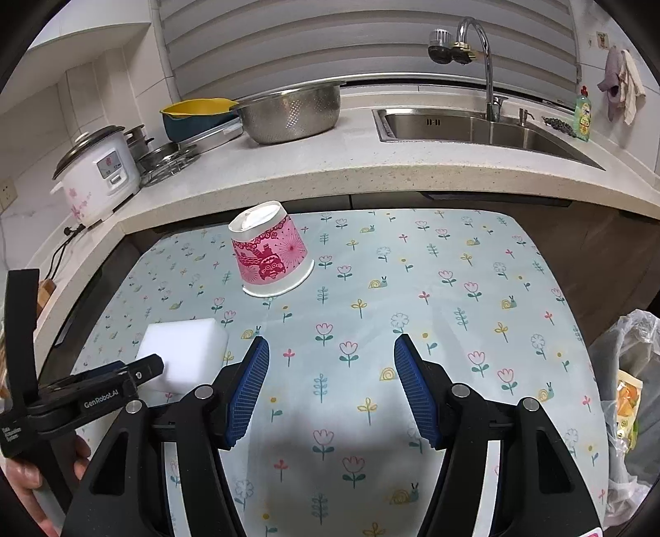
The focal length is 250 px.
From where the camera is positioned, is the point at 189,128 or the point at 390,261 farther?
the point at 189,128

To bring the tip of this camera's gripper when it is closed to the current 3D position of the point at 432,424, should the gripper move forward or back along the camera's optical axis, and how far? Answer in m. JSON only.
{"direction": "back", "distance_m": 0.063}

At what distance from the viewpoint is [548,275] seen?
217 millimetres

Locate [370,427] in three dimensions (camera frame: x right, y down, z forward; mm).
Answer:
(27, 106, 158)

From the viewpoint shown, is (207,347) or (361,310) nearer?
(207,347)

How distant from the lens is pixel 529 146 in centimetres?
55.3

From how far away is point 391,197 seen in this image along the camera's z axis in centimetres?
34.9

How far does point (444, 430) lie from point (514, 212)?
0.41 m

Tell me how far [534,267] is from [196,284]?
42.8 cm

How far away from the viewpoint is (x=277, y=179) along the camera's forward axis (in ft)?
1.11

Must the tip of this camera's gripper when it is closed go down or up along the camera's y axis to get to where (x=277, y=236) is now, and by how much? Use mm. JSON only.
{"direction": "up", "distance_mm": 77}

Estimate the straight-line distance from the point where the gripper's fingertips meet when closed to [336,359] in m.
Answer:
0.08

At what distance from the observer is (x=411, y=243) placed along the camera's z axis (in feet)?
0.96

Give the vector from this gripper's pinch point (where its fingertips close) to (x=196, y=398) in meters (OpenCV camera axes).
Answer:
(-0.046, 0.004, -0.059)

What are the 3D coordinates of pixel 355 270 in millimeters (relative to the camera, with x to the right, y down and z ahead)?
(25, -8, 275)

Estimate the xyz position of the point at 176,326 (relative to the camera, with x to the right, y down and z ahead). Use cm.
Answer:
(-15.4, 4.8, 21.7)

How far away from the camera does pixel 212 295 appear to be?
290 mm

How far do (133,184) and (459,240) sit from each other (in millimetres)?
753

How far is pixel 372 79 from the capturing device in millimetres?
671

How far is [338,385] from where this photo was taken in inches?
7.37

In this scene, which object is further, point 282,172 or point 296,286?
point 282,172

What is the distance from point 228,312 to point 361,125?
1.594ft

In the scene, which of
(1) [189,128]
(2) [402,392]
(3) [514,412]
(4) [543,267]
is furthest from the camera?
(1) [189,128]

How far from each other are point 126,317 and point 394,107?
891mm

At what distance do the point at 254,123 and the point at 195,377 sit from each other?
1.633ft

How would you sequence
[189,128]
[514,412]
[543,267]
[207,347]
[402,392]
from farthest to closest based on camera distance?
[189,128], [543,267], [207,347], [402,392], [514,412]

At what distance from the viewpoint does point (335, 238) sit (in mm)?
324
